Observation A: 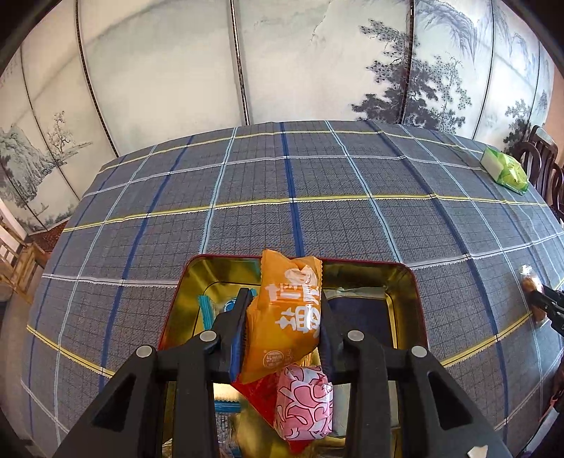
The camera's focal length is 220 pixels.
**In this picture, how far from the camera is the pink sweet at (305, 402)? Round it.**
roughly 0.10 meters

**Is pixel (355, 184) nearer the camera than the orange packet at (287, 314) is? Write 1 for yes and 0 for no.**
0

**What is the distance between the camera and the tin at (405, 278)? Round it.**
roughly 0.14 meters

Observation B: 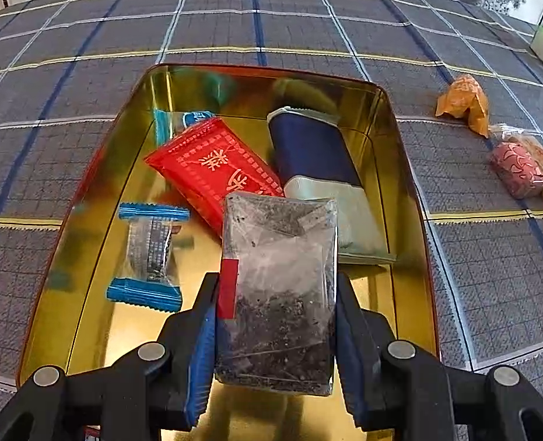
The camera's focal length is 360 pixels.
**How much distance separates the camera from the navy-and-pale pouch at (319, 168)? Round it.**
roughly 0.22 meters

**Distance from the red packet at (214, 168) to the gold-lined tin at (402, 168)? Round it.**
roughly 0.11 meters

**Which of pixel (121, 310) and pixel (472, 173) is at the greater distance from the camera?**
pixel (472, 173)

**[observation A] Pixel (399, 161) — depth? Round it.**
roughly 0.33 meters

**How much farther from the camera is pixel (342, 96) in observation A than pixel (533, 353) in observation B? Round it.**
0.34 meters

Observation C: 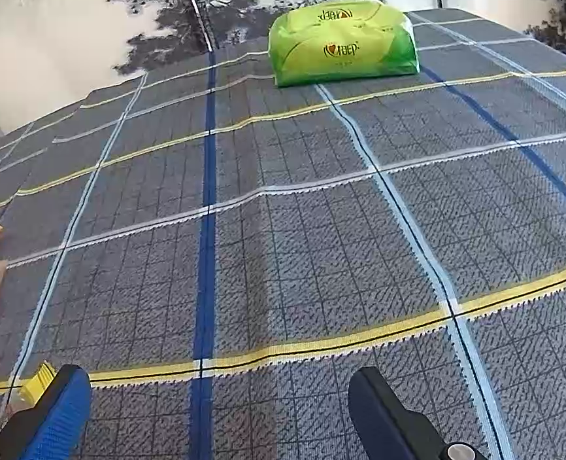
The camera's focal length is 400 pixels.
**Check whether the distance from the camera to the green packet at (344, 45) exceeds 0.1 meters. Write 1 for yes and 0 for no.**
1

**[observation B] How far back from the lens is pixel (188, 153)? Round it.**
roughly 0.22 meters

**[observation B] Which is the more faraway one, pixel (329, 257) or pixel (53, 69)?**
pixel (53, 69)

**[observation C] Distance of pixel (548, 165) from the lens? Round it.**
roughly 0.21 meters

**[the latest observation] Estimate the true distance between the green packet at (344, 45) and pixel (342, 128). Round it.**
roughly 0.11 meters

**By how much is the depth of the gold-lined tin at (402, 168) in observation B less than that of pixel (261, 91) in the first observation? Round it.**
0.30 meters

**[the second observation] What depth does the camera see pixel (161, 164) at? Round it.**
roughly 0.21 meters

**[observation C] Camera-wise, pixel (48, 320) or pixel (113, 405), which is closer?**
pixel (113, 405)

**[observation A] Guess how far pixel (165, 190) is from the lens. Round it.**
roughly 0.31 meters

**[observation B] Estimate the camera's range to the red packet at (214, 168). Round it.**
roughly 0.22 meters

